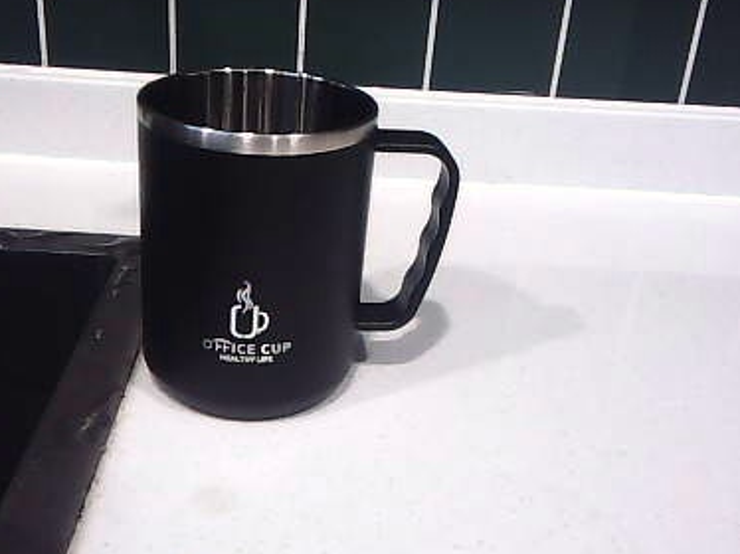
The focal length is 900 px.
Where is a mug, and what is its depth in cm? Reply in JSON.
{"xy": [252, 248], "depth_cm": 29.1}
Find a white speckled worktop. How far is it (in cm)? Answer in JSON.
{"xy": [612, 434], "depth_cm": 33.3}
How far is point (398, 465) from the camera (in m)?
0.311
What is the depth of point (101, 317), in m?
0.382
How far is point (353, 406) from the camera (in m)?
0.341
